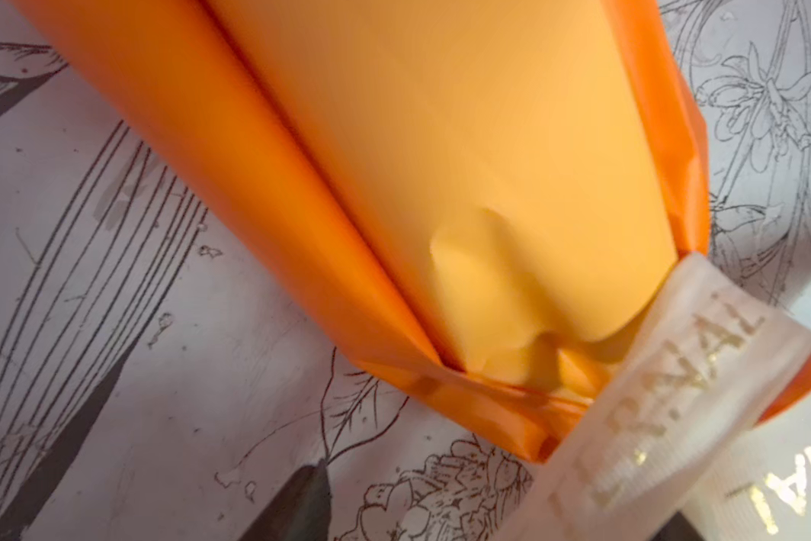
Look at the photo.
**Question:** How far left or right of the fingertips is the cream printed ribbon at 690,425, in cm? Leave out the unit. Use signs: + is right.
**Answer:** 3

